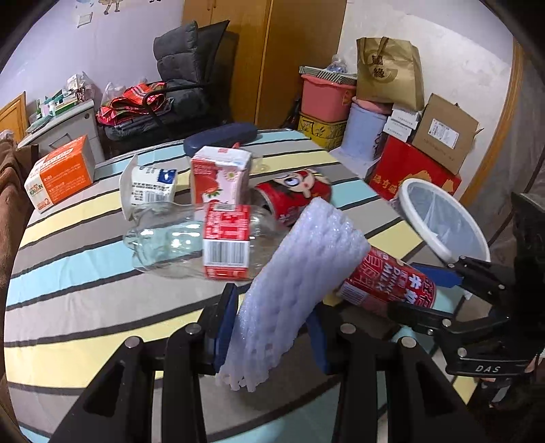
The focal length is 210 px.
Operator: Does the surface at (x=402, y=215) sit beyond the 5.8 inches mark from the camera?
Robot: yes
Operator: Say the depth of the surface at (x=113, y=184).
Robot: I'd say 9.5 inches.
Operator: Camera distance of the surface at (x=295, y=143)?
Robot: Around 14.8 inches.
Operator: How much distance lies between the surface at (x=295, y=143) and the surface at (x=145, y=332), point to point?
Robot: About 15.1 inches.
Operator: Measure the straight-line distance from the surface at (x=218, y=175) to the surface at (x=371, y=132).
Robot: Around 34.5 inches.
